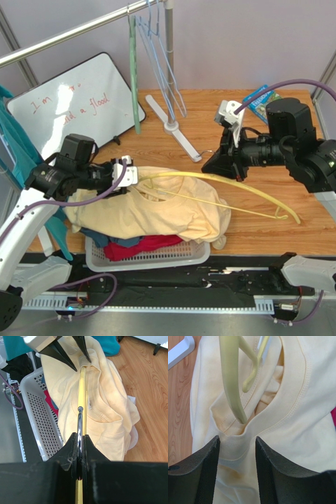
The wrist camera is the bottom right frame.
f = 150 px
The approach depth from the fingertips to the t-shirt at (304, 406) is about 4.0 cm.
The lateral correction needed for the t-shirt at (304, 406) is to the right.
